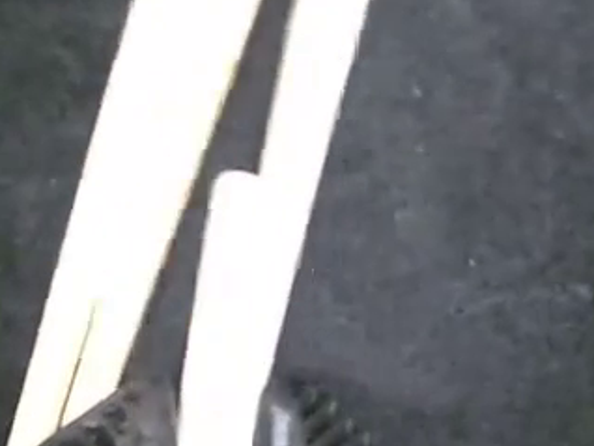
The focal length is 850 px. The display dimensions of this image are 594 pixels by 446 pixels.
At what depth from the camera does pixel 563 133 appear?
0.109 m

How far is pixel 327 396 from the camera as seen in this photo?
117mm

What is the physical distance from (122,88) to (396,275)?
4.3 cm

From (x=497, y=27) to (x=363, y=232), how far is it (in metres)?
0.029

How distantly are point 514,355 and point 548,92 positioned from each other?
3.6cm

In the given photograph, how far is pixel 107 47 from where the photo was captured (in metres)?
0.103

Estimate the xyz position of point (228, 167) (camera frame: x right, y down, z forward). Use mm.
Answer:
(-9, -7, 109)

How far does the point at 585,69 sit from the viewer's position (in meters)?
0.106

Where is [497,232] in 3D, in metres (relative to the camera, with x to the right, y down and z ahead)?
(0.026, 0.001, 0.113)

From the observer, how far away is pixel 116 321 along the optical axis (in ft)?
0.373

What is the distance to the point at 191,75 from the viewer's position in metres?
0.105

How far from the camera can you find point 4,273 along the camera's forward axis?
110 millimetres

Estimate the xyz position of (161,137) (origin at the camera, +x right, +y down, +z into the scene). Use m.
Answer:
(-0.017, -0.011, 0.107)

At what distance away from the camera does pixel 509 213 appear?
0.112 metres

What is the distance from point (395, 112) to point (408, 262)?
2.0 centimetres

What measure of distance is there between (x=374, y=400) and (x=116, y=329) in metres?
0.038

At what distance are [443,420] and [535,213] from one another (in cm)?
3.2

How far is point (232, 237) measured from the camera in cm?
11.1
